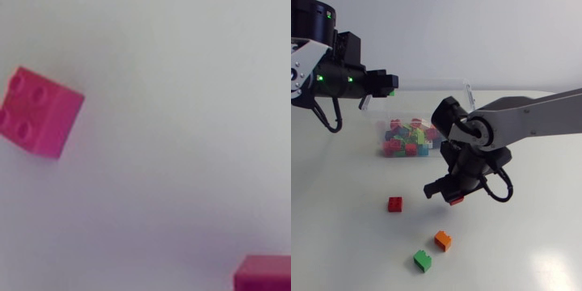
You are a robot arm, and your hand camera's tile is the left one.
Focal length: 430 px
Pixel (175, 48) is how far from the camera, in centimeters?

18.1 cm

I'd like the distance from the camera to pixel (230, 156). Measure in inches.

6.4 in

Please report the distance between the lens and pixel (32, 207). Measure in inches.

7.9 in

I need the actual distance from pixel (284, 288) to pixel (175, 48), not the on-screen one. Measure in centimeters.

12.3 cm

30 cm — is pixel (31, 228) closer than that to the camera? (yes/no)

yes

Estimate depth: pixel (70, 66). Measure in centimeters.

20.4 cm

